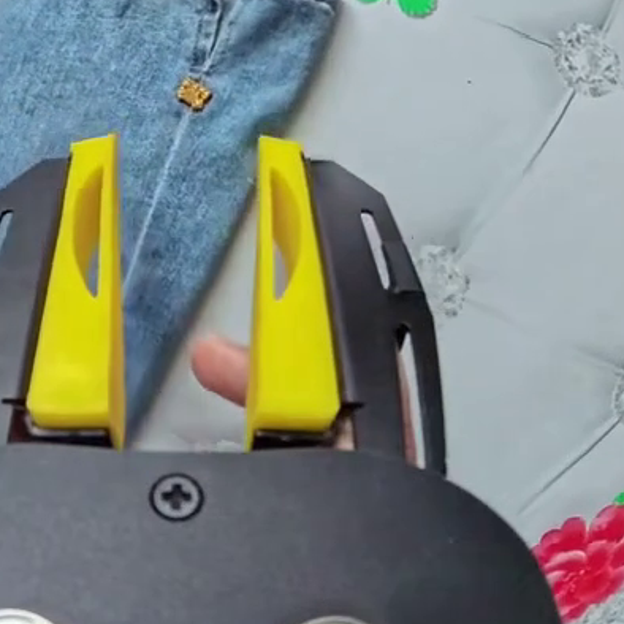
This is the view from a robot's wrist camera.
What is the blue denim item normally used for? Wearing as clothing
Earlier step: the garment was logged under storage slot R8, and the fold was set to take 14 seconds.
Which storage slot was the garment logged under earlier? The garment was logged under storage slot R8.
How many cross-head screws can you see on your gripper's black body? One
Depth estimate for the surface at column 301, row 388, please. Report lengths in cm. 7.3 cm.
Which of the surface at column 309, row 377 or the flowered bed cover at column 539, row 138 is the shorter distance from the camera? The surface at column 309, row 377, I think.
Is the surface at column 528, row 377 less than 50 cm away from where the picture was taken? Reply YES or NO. YES.
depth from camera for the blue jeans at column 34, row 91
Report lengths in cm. It's about 20.7 cm away.
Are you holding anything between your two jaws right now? No, nothing.
